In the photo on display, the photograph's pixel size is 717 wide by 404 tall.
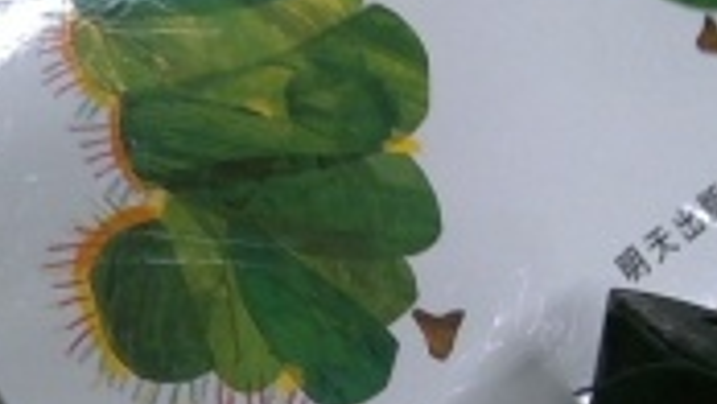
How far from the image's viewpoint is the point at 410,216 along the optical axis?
0.337 feet

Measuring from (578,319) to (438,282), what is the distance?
0.02m

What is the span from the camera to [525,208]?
10.9cm

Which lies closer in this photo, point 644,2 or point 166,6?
point 166,6

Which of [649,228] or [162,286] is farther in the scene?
[649,228]

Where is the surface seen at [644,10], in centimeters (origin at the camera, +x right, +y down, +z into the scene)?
(3.7, -2.5, 13.1)

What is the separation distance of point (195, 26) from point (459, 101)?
0.105 ft

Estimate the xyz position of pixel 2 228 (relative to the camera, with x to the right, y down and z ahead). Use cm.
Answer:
(-3.5, 0.2, 8.5)

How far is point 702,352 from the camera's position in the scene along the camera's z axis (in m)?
0.09

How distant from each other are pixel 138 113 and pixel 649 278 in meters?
0.06

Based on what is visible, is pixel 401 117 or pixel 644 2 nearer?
pixel 401 117

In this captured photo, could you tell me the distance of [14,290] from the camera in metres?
0.08

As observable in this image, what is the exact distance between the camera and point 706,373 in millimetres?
83

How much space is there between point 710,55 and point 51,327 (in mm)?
96

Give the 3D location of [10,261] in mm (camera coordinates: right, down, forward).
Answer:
(-34, 6, 84)

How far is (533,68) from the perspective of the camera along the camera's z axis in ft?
0.39

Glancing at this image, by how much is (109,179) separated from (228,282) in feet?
0.05

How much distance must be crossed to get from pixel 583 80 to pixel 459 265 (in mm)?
32

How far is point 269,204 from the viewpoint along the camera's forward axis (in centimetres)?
9.6

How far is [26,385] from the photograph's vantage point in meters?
0.08

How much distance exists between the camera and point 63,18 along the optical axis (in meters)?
0.09
